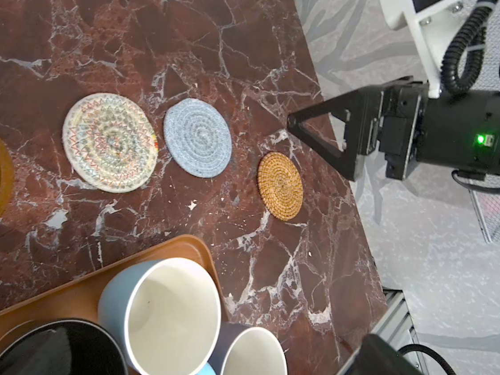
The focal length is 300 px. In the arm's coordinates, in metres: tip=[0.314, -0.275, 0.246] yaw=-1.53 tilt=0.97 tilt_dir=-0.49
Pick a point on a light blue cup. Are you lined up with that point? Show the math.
Light blue cup: at (158, 305)
Going straight down, the gripper lands at: (87, 321)
Gap right in the image ≈ 0.092 m
Gap up in the image ≈ 0.003 m
Image right, in the arm's axes = (cos(yaw), sin(yaw)) = (cos(-1.53), sin(-1.53)) = (0.041, -0.999)
Image up, in the arm's axes = (-sin(yaw), cos(yaw)) = (0.999, 0.041)
Move = gap right * image right + gap up * image up = 0.092 * (0.041, -0.999) + 0.003 * (0.999, 0.041) = (0.007, -0.092) m
New position = tip + move = (0.314, -0.275) + (0.007, -0.092) = (0.321, -0.367) m
Length of the move = sqrt(0.007^2 + (-0.092)^2) = 0.092 m
Lined up (within 0.02 m)? 0.092 >= 0.02, so no
